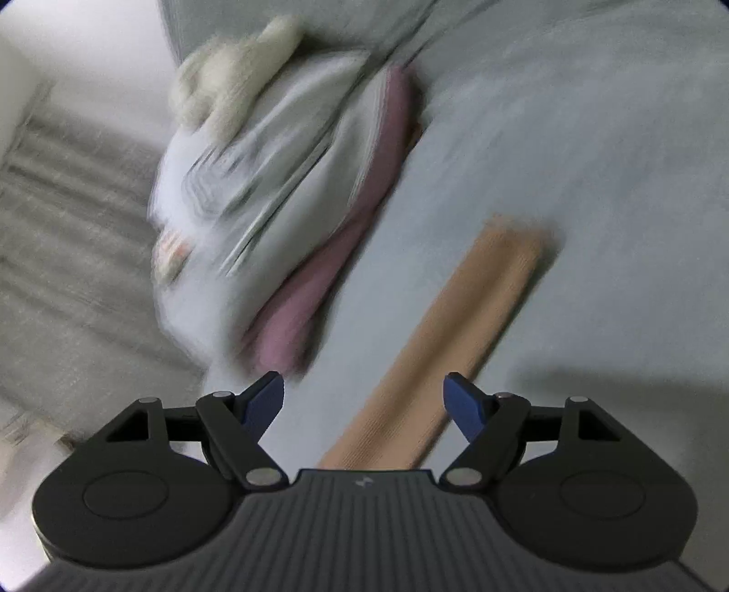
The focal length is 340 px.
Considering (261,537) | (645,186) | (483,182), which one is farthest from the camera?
(483,182)

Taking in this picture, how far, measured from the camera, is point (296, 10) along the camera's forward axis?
0.400 metres

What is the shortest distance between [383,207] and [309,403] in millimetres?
285

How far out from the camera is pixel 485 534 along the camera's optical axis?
0.041 metres

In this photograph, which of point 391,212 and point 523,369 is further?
point 391,212

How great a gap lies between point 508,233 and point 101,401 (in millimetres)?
3000

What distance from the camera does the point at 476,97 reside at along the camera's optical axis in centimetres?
32.6

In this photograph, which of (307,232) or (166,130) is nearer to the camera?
(307,232)

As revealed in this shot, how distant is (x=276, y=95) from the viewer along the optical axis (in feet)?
1.379

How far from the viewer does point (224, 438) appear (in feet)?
0.228

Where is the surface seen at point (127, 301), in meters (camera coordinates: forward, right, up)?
(2.023, -1.729, -0.027)

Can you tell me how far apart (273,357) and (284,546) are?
44.2 cm

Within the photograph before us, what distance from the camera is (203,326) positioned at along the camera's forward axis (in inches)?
19.18

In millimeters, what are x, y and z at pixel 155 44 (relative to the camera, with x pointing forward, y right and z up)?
(860, -833, 1001)

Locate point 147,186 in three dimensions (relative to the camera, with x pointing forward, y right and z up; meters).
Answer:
(1.966, -1.559, 0.793)

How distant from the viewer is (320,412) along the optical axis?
1.345 feet

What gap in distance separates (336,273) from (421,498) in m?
0.417

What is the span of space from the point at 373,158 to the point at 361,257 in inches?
5.27

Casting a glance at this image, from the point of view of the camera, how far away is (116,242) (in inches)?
75.57

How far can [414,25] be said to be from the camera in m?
0.361

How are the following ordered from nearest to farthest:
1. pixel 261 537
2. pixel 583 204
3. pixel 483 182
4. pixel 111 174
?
pixel 261 537
pixel 583 204
pixel 483 182
pixel 111 174

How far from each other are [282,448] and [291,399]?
0.081 metres
